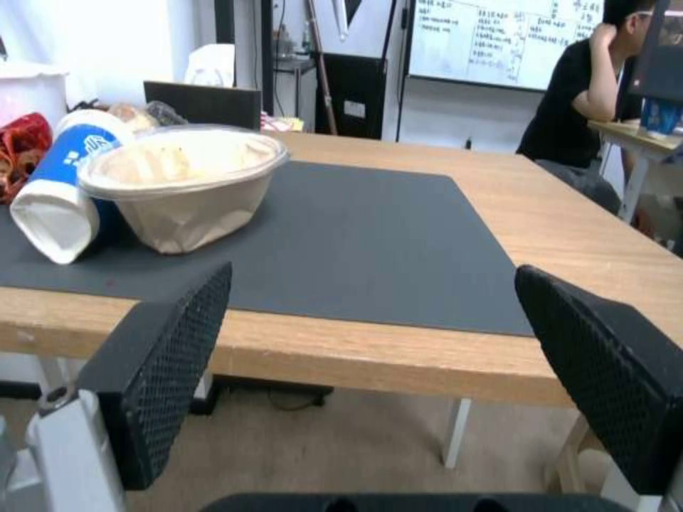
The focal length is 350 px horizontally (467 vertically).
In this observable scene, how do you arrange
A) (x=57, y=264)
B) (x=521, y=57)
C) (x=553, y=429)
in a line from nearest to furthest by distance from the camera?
(x=57, y=264)
(x=553, y=429)
(x=521, y=57)

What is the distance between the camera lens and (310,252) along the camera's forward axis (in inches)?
13.79

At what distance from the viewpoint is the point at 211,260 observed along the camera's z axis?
1.069ft

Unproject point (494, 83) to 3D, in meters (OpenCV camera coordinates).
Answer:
(1.084, -0.949, 2.472)

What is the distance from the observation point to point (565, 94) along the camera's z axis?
1.550m

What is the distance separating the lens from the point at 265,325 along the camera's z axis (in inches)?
10.13

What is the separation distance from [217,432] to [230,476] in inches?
5.55

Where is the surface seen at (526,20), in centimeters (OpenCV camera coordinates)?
(123.6, -122.1, 232.6)

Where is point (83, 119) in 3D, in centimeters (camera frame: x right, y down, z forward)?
(-26.5, -10.7, 34.5)

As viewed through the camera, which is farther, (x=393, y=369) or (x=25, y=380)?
(x=25, y=380)

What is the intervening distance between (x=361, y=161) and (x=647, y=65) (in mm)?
1062

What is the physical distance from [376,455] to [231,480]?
1.430ft

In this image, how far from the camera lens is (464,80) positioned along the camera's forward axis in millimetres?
2459

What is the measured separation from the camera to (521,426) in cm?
121.5

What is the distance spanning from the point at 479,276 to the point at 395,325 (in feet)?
0.364

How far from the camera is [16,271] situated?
293 millimetres

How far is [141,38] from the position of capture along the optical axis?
2.419 ft

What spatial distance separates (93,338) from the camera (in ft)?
0.795

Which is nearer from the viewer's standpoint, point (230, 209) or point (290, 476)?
point (230, 209)

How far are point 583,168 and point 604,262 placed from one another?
1578mm

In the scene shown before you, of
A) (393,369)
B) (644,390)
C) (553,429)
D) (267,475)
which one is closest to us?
(644,390)

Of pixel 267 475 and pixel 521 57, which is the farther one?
pixel 521 57

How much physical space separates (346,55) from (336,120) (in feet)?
1.217
